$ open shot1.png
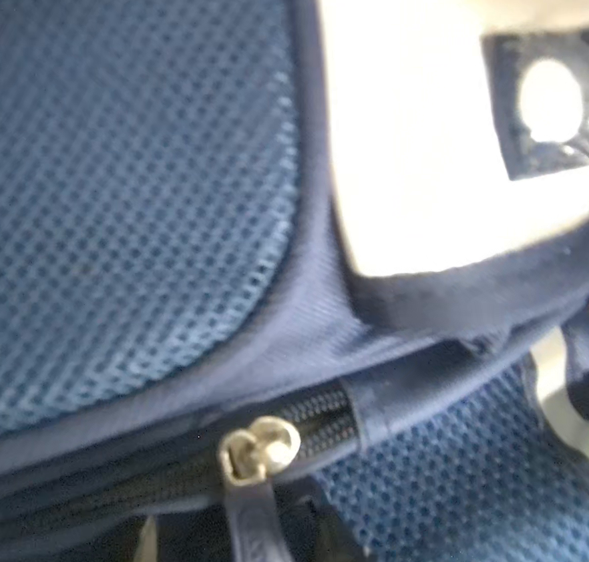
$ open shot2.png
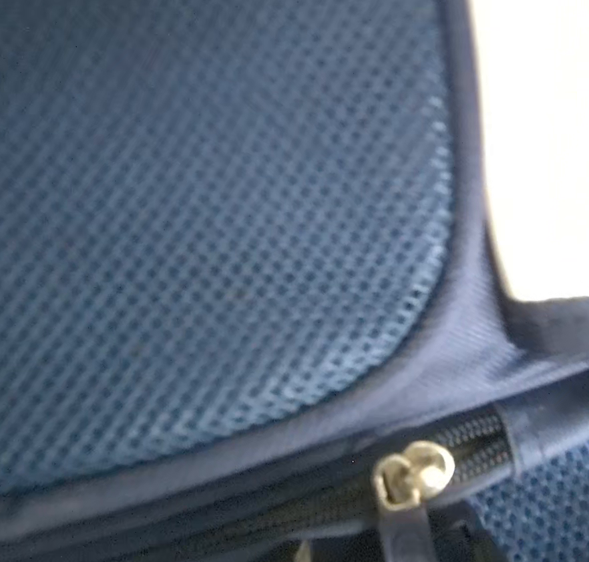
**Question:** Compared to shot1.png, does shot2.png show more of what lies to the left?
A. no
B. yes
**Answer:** B

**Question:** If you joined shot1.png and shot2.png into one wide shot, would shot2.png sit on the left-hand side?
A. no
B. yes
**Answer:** B

